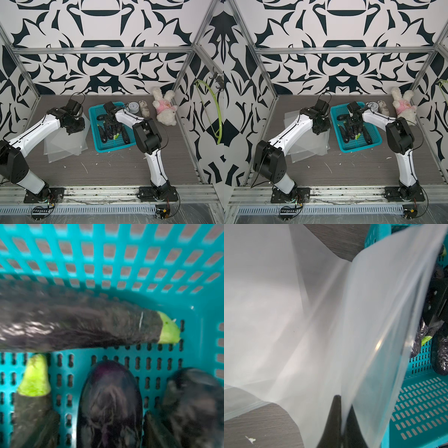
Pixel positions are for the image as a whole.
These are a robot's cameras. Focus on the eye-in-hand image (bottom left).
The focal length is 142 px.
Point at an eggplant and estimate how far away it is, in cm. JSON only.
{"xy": [109, 412], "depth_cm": 7.6}
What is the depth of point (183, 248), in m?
0.07
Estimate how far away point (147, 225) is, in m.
0.06
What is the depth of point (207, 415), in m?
0.08
